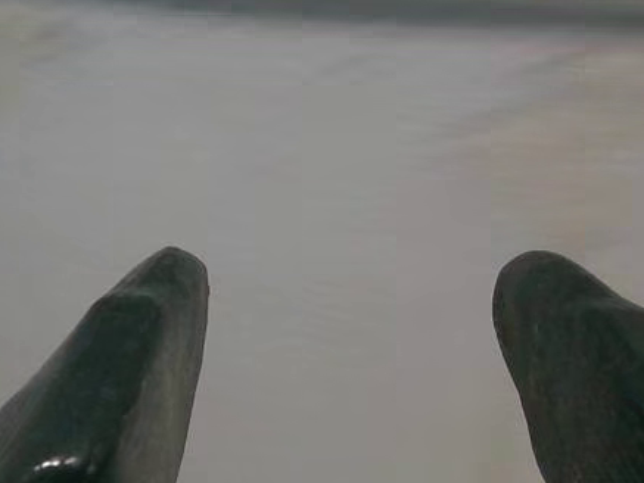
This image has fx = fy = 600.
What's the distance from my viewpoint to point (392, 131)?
7.9 inches.
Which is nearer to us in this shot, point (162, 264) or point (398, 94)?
Point (162, 264).
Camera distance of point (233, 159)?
9.1 inches.
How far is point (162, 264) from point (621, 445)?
2.5 inches.
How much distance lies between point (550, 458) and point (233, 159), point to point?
6.8 inches.
